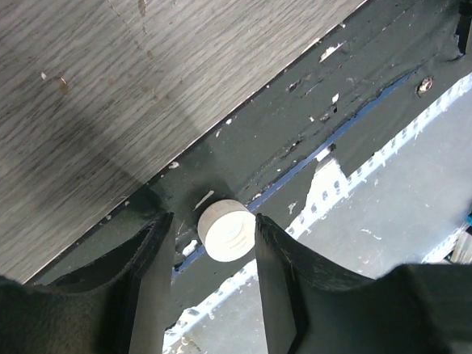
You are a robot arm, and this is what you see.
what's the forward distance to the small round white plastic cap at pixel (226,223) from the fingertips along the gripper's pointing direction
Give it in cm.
Something like 0.6 cm.
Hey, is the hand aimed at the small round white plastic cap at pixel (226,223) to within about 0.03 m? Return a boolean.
True
